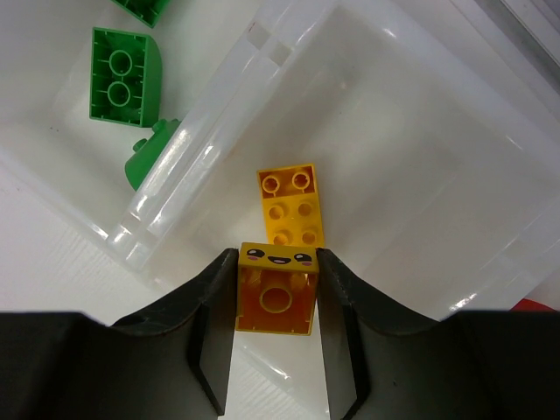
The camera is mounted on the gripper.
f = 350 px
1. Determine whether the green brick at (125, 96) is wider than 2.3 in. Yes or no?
no
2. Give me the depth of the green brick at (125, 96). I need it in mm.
roughly 194 mm
